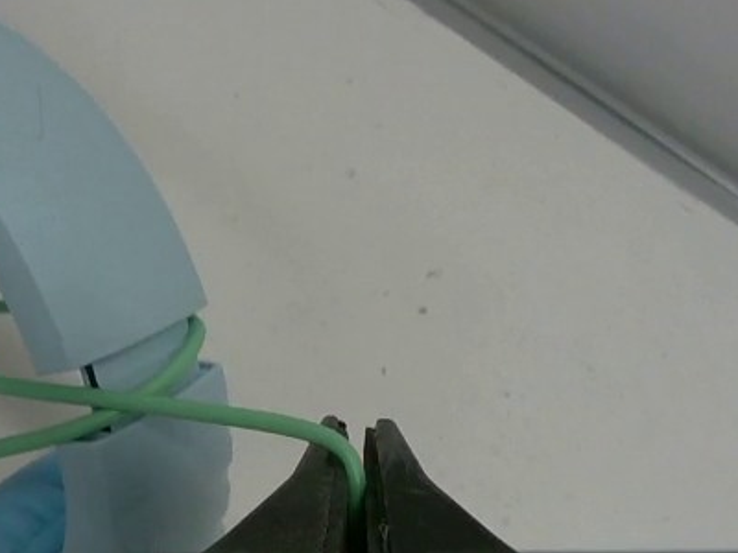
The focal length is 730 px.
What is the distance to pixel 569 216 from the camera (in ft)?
1.593

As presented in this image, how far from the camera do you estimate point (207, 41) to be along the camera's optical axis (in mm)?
519

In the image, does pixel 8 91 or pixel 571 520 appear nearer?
pixel 8 91

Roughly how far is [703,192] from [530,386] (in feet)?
0.717

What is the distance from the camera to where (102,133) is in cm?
13.5

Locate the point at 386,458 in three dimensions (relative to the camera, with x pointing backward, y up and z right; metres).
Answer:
(-0.115, -0.029, 0.003)

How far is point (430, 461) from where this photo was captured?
0.389 m

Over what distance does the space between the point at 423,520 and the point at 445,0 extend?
0.564 meters

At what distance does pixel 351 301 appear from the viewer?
43.1cm

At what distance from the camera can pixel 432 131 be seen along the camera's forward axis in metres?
0.506

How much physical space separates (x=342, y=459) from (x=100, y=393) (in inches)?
2.04

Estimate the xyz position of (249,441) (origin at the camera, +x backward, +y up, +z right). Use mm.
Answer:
(-380, -88, -63)

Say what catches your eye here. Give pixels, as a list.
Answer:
- thin pale green cord [47, 393]

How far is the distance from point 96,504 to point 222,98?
38.5 centimetres

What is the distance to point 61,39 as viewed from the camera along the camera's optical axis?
50.1 centimetres

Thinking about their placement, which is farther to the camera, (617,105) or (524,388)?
(617,105)

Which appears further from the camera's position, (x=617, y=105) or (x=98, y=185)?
(x=617, y=105)

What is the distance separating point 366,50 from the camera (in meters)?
0.536
